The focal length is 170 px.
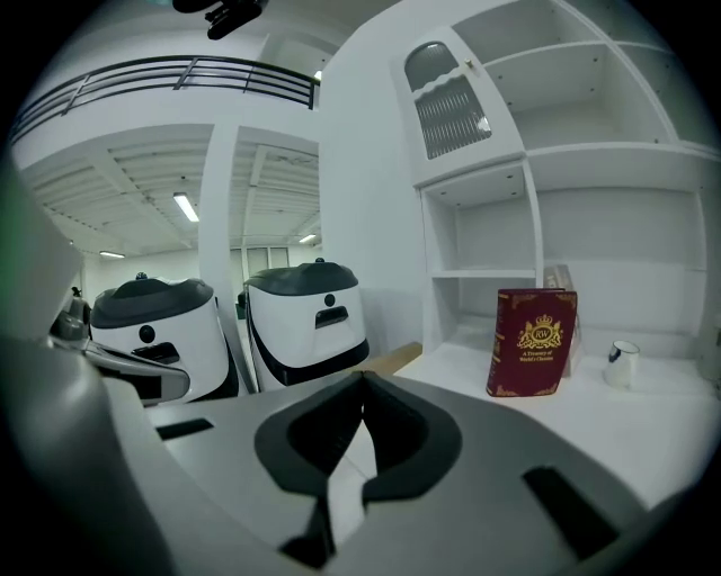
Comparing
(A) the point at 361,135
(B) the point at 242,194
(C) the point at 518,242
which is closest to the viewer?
(C) the point at 518,242

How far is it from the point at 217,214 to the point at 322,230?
34.56 inches

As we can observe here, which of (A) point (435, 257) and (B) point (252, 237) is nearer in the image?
(A) point (435, 257)

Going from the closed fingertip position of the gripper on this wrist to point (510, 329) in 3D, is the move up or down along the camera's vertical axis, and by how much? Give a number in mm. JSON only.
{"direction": "down", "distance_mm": 26}

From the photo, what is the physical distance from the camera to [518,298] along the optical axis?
24.6cm

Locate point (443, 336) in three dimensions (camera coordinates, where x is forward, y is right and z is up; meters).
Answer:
(0.542, 0.272, -0.172)

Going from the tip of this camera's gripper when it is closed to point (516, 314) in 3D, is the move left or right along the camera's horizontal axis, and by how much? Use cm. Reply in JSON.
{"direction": "right", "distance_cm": 28.8}

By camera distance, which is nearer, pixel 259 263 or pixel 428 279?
pixel 428 279

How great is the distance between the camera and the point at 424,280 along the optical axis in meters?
0.48

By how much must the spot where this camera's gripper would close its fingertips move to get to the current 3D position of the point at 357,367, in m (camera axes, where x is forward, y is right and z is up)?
(0.498, -0.017, -0.249)

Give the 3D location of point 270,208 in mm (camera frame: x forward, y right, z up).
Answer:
(3320, -2079, 1757)

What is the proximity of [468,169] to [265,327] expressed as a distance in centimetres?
86.8

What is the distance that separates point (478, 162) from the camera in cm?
29.9

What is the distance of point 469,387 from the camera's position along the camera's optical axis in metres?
0.32

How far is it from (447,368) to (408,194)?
76.0cm

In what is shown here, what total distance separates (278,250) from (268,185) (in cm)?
306.8

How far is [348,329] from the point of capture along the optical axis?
0.81 metres

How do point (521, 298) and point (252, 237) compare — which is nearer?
point (521, 298)

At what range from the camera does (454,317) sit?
59.7 cm

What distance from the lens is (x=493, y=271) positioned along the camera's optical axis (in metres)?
0.34

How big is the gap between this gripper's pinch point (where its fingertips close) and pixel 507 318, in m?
0.31

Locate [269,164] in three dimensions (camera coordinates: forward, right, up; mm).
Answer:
(1891, -1317, 1714)

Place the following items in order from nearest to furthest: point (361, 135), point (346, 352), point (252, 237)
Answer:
point (346, 352) → point (361, 135) → point (252, 237)

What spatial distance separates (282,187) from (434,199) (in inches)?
119.64

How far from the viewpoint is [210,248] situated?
95.6cm

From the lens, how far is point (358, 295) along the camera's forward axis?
0.89 metres

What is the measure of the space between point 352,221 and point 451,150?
34.12 inches
